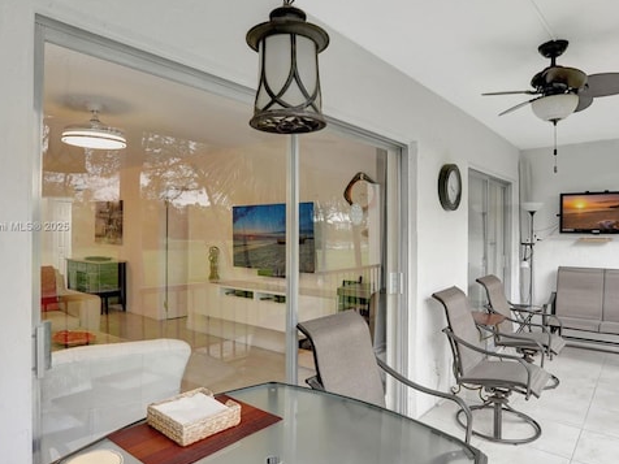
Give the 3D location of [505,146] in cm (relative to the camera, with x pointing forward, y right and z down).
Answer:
(538, 246, -108)

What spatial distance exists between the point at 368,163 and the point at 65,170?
6.54 feet

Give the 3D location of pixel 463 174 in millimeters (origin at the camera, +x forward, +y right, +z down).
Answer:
(4011, 1443, -536)

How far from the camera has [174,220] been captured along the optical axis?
6.34 feet

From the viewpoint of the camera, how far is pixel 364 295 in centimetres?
306

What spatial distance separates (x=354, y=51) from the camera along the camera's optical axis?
2.64 metres

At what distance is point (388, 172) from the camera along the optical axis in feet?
10.5

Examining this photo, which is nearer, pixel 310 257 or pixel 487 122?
pixel 310 257

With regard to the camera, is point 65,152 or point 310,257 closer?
point 65,152

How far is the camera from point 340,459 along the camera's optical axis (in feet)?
4.23

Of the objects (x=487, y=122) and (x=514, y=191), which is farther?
(x=514, y=191)

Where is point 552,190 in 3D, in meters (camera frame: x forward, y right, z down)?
(5.82, 3.31, -0.57)

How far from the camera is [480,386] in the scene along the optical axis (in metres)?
3.08

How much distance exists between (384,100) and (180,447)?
241cm

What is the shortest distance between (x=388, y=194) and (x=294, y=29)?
7.19ft

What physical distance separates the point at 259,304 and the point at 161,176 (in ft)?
2.78

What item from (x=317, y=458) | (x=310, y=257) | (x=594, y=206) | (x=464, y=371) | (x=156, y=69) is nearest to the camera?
(x=317, y=458)

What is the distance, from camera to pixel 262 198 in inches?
91.5

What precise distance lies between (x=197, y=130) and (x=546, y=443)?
307 cm

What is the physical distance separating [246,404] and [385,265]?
184cm

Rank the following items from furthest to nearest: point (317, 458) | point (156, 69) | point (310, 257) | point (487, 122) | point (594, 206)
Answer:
point (594, 206), point (487, 122), point (310, 257), point (156, 69), point (317, 458)

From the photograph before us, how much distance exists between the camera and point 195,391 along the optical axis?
1.55m

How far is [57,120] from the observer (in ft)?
4.87
